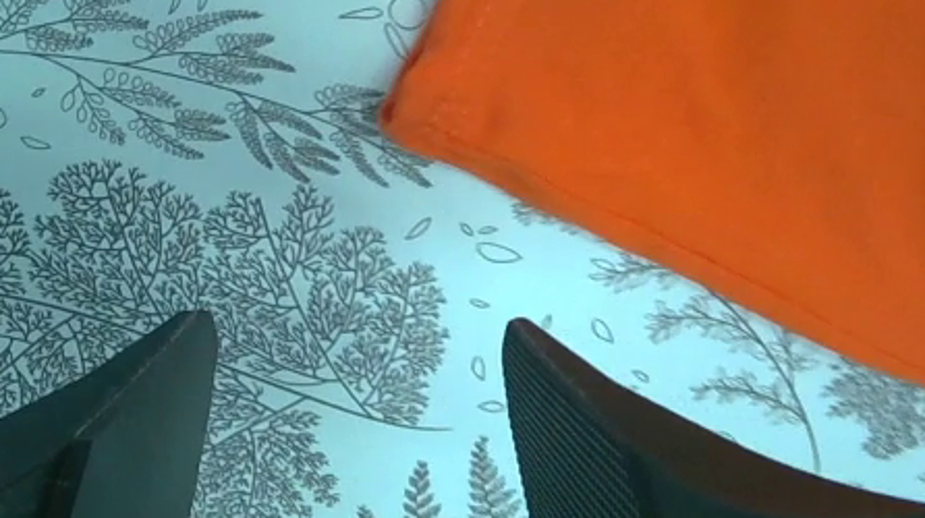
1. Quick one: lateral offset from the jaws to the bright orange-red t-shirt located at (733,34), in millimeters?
87 mm right
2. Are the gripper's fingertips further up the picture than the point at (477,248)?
no
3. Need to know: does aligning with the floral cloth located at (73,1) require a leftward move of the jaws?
yes
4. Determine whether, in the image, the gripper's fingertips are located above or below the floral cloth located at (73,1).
below
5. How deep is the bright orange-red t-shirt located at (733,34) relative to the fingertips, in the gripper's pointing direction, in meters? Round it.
0.07 m
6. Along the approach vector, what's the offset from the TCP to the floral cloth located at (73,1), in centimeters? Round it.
7 cm
